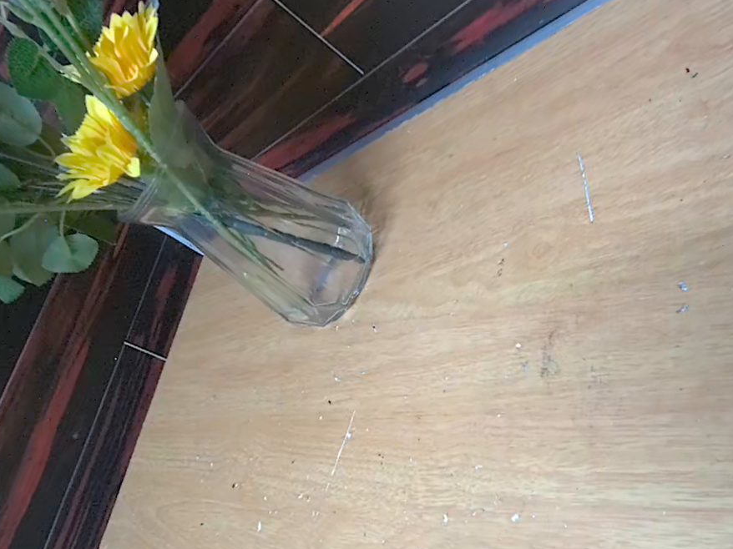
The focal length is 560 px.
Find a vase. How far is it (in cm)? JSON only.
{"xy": [284, 236], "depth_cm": 43.3}
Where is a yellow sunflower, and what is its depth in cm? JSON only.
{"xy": [100, 156], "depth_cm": 36.5}
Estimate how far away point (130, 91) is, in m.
0.340
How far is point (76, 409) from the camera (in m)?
0.750
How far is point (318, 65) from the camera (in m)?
0.532
